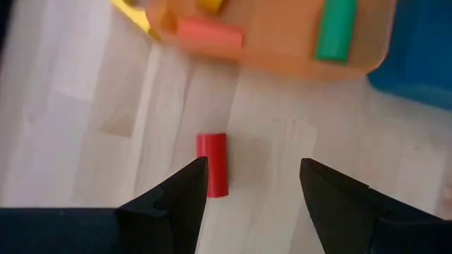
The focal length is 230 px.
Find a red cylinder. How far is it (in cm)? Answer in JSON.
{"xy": [210, 142], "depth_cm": 21.7}
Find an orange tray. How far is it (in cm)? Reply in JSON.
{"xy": [278, 24], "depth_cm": 23.6}
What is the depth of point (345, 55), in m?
0.208
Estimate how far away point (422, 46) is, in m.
0.234
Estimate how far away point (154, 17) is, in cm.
19.1
